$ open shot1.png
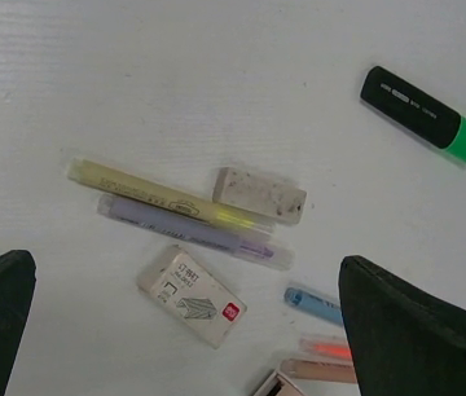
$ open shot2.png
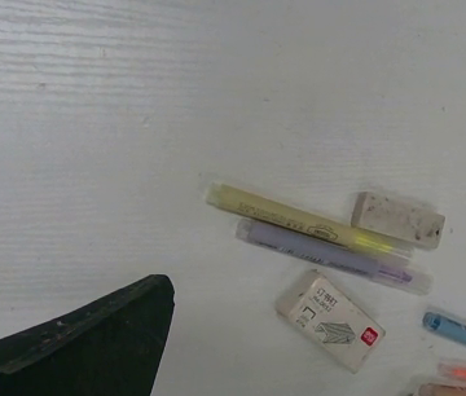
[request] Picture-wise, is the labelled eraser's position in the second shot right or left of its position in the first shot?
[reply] Right.
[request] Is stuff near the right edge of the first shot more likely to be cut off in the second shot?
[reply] Yes.
